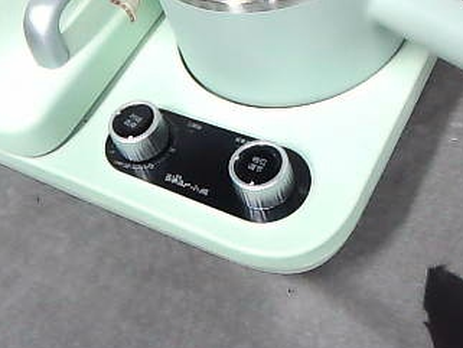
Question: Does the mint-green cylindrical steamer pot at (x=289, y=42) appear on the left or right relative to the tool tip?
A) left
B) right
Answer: B

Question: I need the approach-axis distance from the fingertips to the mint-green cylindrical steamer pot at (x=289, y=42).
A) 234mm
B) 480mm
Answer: A

